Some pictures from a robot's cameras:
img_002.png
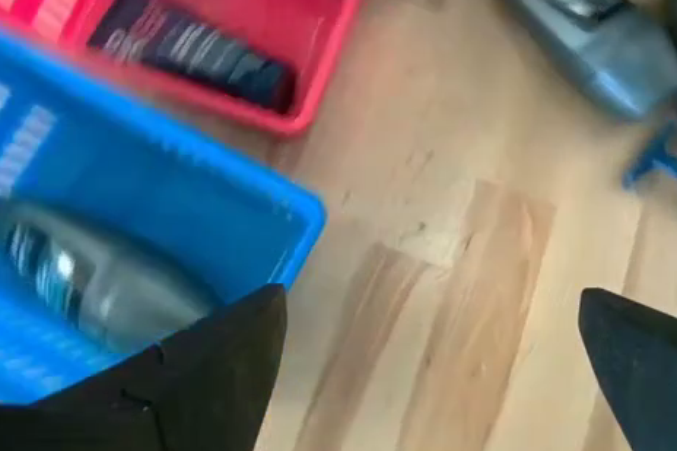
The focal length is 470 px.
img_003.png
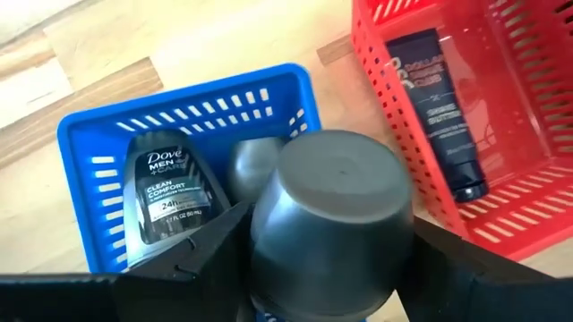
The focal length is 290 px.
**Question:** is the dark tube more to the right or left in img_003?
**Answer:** Right.

